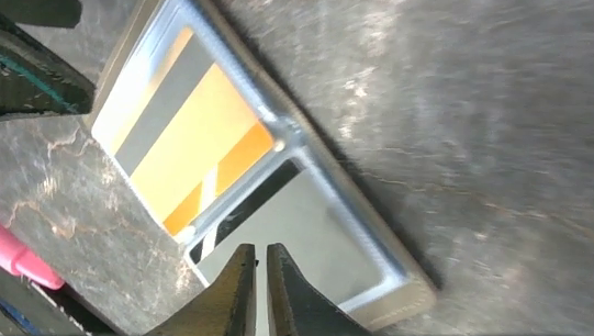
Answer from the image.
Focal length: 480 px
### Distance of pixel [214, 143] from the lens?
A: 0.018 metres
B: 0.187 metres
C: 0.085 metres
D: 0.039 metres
B

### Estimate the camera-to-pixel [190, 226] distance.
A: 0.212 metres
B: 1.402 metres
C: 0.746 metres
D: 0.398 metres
A

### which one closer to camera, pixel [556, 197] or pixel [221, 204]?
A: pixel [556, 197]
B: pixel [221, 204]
A

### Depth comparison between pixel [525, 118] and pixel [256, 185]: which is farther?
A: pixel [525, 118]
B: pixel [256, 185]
B

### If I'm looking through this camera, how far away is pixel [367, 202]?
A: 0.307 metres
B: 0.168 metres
B

